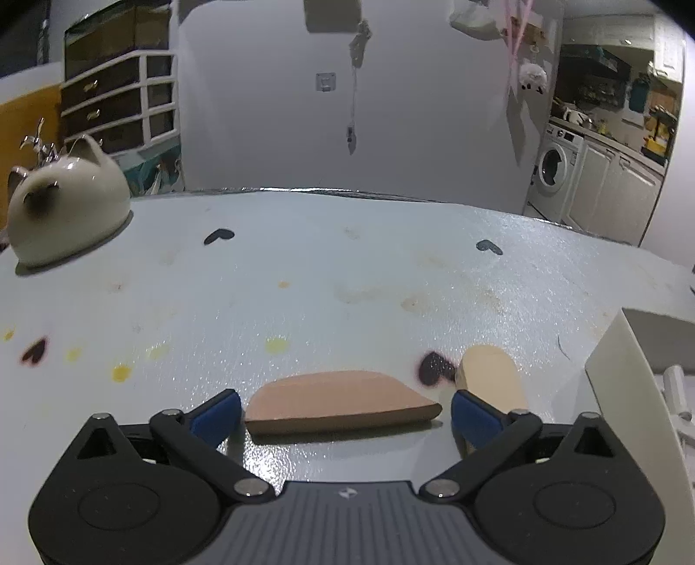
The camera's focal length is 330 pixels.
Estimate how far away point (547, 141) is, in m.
2.085
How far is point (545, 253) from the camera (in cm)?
29.5
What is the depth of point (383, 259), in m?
0.261
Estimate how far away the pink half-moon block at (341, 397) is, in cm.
15.1
